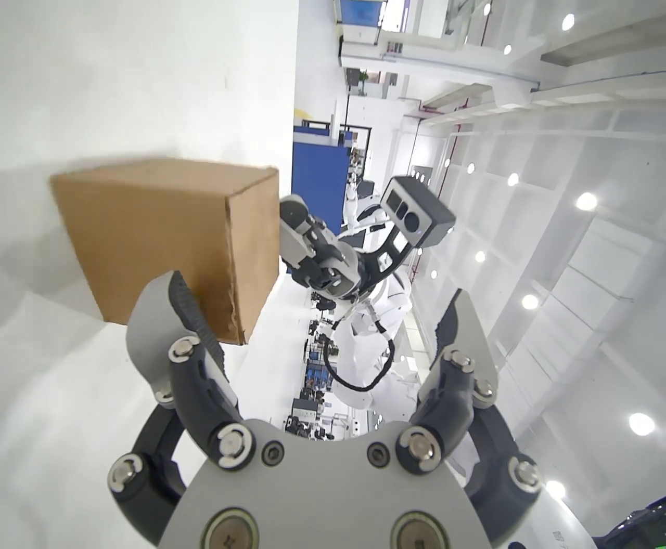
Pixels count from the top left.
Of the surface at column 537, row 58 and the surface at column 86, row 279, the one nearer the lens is the surface at column 86, row 279.
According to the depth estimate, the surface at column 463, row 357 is 0.085 m from the camera.
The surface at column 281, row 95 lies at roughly 0.390 m from the camera.
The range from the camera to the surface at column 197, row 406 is 0.063 m.
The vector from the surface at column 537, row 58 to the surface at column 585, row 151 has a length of 1.886 m.
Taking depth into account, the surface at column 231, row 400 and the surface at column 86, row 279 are 0.114 m apart.
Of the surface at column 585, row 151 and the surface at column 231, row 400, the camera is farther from the surface at column 585, row 151.
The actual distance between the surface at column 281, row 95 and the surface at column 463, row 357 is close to 0.461 m.
